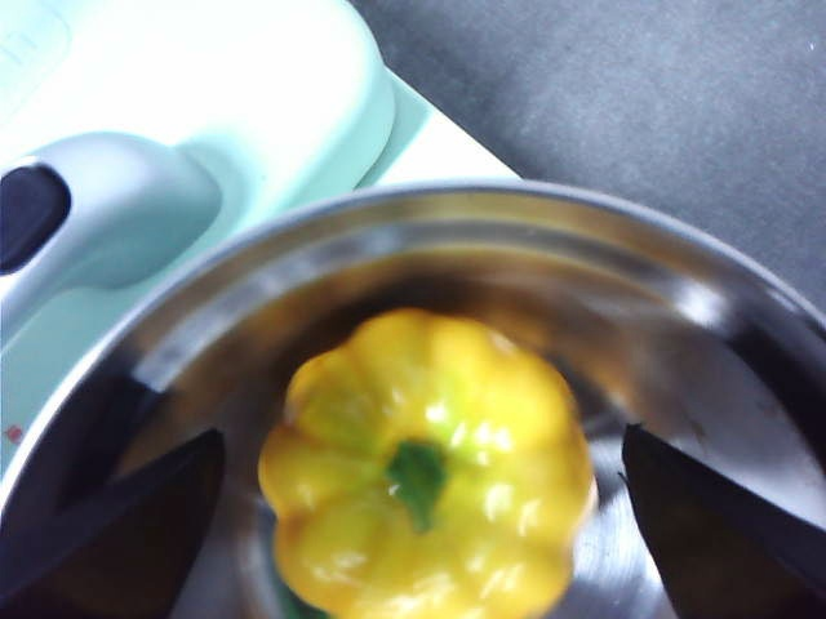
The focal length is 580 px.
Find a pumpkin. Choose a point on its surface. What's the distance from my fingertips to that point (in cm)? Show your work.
Where the fingertips would meet: pixel (427, 447), depth ≈ 12.3 cm
Pumpkin: pixel (426, 468), depth ≈ 11.8 cm
Forward = object depth - fingertip depth = 11.8 - 12.3 = -0.5 cm
Right of the fingertips ≈ 0.0 cm
Down from the fingertips ≈ 0.3 cm
Straight-line distance = sqrt(forward^2 + right^2 + down^2) = sqrt((-0.5)^2 + 0.0^2 + 0.3^2) = 0.6 cm
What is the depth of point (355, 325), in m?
0.130
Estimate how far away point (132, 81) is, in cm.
15.8
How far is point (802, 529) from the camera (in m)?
0.080
